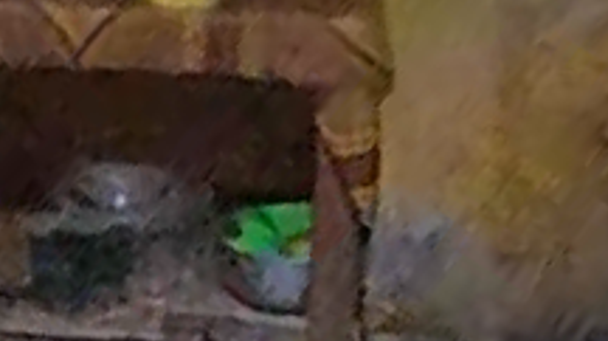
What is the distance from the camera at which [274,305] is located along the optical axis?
5.791 ft

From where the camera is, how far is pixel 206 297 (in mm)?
1799

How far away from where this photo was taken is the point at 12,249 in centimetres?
197.2

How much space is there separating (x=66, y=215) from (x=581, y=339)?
0.71 metres

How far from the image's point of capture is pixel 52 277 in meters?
1.96

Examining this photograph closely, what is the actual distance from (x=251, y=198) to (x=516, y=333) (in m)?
0.53

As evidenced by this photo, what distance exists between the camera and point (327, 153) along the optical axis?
182.0 centimetres

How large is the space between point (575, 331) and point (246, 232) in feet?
1.80

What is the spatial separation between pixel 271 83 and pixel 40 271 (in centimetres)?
38.6

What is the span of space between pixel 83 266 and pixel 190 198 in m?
0.20

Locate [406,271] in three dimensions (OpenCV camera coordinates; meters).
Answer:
(0.139, 0.138, 2.148)

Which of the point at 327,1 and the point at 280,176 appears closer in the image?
the point at 327,1

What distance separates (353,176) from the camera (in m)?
1.73

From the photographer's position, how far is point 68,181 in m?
1.91

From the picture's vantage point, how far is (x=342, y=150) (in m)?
1.77

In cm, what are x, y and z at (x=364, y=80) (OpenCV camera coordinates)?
(6.5, -9.7, 170.4)

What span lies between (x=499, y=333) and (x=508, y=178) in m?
0.35

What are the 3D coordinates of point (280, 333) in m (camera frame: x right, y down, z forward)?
(-0.027, 0.186, 1.781)

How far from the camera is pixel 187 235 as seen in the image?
1811mm
